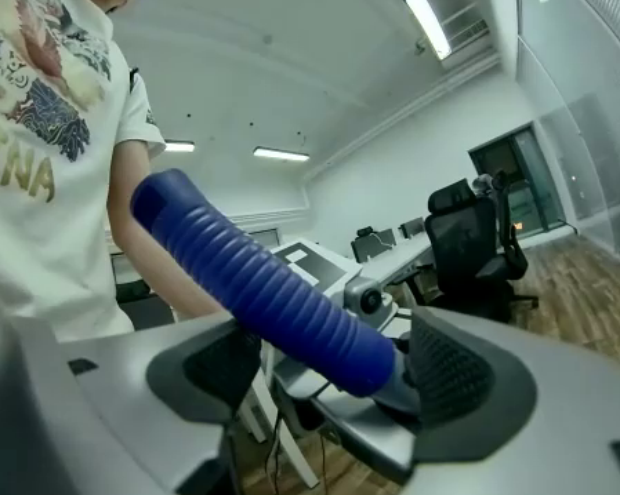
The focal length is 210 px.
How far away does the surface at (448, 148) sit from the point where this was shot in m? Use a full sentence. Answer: Along the camera's viewing axis, the surface at (448, 148) is 2.84m out.
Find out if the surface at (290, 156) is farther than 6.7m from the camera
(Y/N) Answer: N
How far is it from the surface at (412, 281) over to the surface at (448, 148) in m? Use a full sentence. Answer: A straight line from the surface at (412, 281) to the surface at (448, 148) would be 2.96m long.
